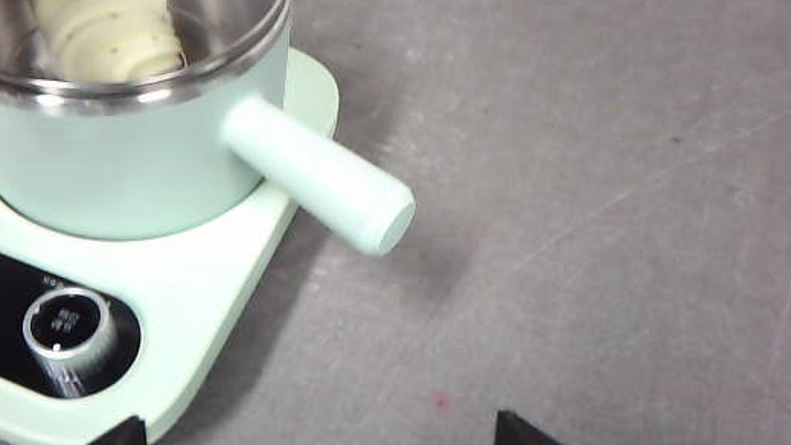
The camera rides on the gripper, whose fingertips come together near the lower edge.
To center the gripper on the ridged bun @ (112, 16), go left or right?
left
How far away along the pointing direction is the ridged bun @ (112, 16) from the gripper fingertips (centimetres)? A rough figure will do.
21
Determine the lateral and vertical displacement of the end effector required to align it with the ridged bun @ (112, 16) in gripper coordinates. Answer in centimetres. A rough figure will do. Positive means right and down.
(-9, -7)
